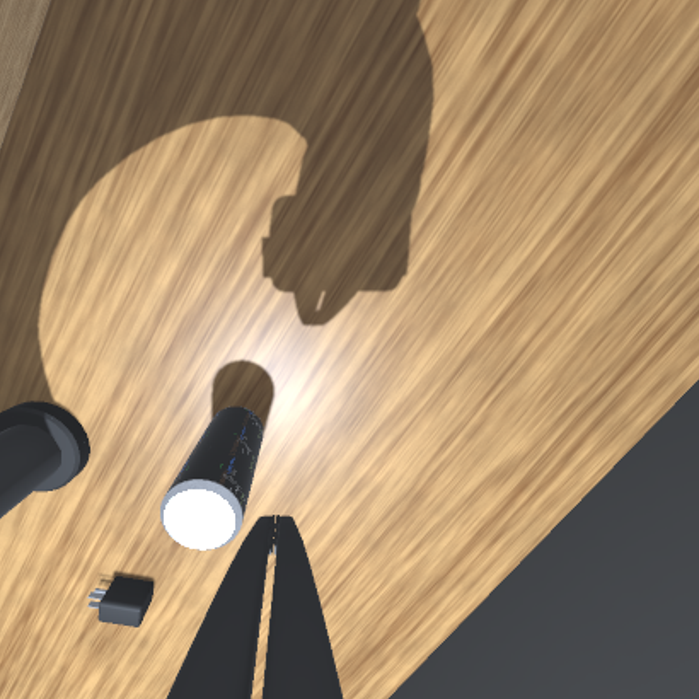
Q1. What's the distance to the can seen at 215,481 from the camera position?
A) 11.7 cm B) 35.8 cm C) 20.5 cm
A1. C

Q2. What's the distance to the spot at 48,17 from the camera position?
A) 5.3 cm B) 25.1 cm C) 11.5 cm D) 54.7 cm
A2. B

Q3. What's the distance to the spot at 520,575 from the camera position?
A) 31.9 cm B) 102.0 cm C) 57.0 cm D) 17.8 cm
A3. C

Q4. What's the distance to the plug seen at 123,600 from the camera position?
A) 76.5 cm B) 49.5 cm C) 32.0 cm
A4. C

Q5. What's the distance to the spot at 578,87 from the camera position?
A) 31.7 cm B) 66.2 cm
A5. A

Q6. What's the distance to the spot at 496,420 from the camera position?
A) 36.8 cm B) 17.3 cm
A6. A

